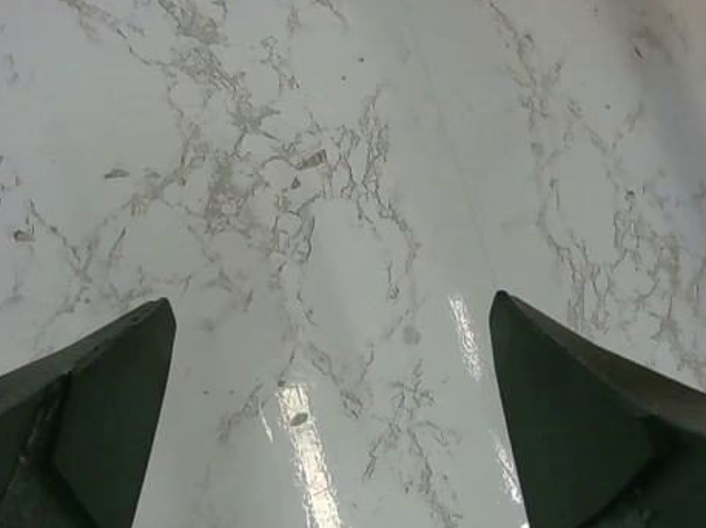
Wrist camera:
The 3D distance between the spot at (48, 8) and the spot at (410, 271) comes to 28.6 centimetres.
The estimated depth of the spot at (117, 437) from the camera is 11.2 centimetres.
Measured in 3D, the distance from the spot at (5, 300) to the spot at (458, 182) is 30.5 centimetres.
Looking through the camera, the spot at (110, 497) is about 10.8 centimetres away.
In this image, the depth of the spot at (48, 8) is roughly 35.9 centimetres.
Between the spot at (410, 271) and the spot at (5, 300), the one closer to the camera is the spot at (5, 300).
